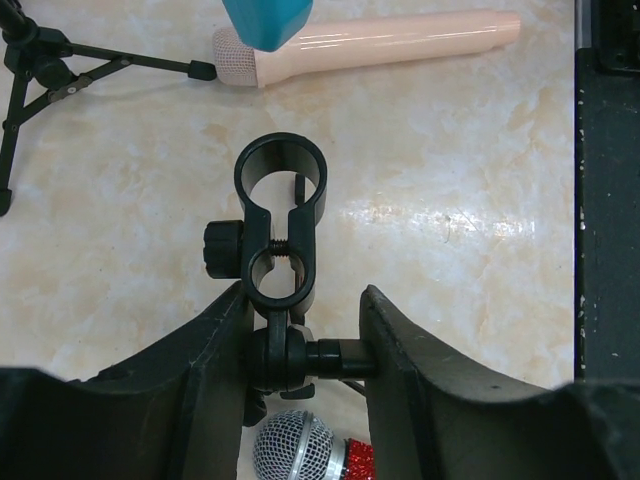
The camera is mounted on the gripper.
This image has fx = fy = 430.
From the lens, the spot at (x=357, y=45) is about 32.2 centimeters away.
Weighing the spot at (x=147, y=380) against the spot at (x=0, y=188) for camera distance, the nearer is the spot at (x=147, y=380).
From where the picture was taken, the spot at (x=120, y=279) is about 30.7 centimeters away.
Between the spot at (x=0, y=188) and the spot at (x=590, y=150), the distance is 44.4 centimeters.
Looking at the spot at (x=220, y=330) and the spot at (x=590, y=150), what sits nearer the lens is the spot at (x=220, y=330).
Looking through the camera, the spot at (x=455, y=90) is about 34.8 centimeters away.
